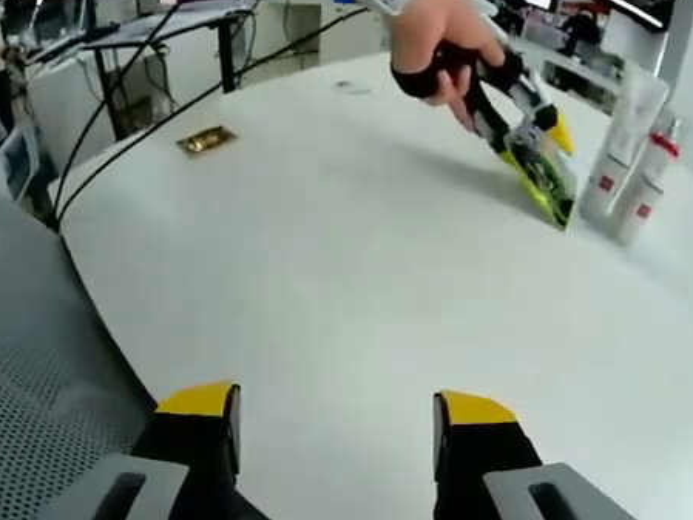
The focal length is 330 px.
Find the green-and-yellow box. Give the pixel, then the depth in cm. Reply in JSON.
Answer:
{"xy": [537, 184], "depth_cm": 28.1}

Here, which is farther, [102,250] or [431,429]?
[102,250]

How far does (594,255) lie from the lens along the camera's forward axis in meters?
0.256

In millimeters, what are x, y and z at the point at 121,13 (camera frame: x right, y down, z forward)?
(-3086, -3333, 2661)

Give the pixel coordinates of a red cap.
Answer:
(664, 144)

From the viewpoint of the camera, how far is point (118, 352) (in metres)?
0.167

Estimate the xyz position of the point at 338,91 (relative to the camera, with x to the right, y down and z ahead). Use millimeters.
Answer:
(-11, -265, 468)

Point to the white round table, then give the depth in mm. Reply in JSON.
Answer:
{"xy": [334, 272], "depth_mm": 223}

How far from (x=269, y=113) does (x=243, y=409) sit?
370 mm

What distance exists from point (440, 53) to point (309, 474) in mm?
297

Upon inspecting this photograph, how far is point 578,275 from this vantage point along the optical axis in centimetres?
23.7

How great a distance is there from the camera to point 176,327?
18.1 centimetres

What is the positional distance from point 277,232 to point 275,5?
3522 millimetres

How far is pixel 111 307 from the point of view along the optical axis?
183mm

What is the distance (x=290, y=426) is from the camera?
5.93 inches

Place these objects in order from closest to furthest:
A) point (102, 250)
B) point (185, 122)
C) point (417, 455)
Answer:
1. point (417, 455)
2. point (102, 250)
3. point (185, 122)

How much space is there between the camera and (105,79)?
0.990m

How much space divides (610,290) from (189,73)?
81.25 inches

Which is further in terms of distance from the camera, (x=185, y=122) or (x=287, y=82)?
(x=287, y=82)

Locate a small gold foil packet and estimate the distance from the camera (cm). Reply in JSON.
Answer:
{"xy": [207, 139], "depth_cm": 34.0}

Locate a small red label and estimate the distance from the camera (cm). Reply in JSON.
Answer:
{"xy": [607, 182], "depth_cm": 25.4}

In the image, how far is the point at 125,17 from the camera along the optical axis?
2751 mm
